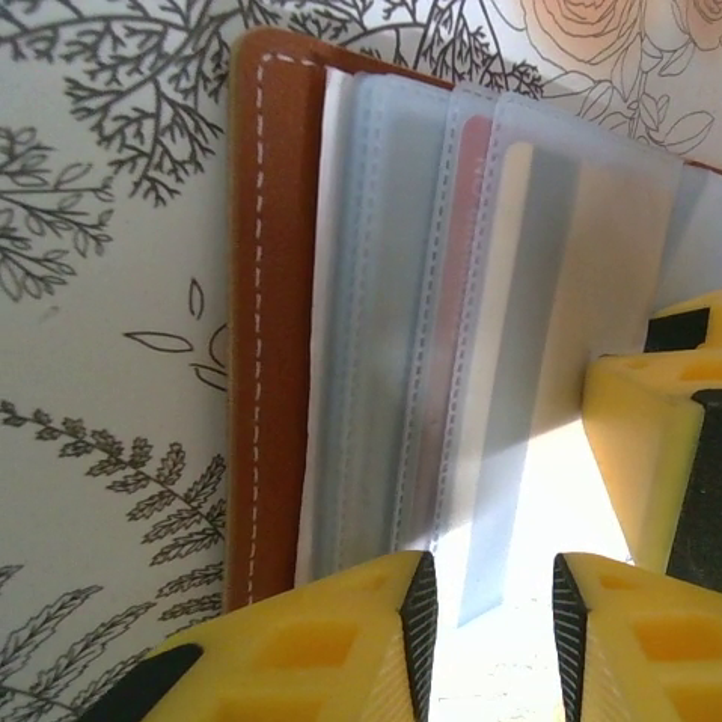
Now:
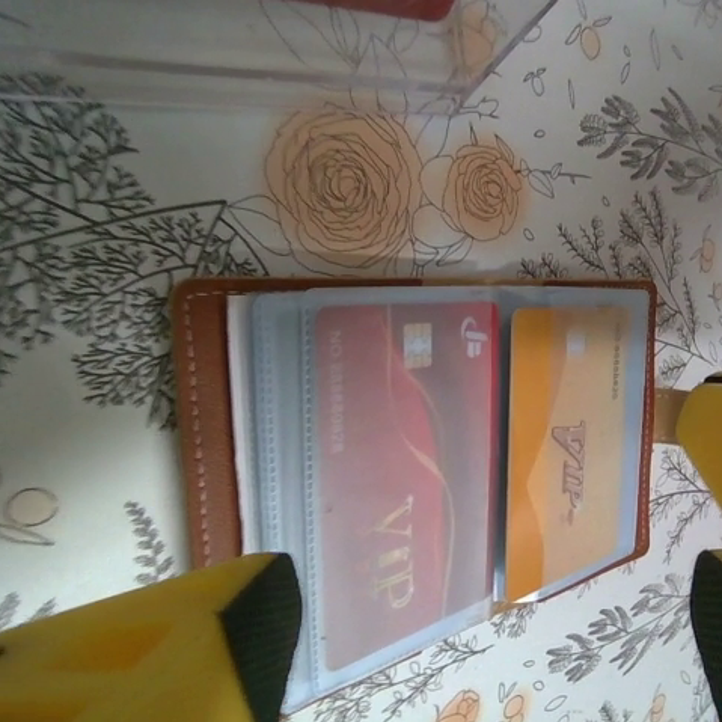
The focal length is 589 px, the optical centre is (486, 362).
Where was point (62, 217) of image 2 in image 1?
out of view
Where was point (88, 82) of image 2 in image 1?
out of view
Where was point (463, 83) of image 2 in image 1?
out of view
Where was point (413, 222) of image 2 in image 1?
[646, 9]
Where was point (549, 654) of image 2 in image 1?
hidden
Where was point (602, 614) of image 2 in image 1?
out of view
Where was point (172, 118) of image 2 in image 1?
out of view
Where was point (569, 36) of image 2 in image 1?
out of view
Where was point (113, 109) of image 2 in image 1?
out of view
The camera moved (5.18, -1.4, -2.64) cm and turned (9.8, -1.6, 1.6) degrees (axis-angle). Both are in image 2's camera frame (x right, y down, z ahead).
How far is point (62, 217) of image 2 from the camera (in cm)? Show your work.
Same point in image 1: out of view, so can't triangulate
Depth ~ 10.4 cm
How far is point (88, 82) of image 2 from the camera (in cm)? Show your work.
Same point in image 1: out of view, so can't triangulate
Depth ~ 10.3 cm
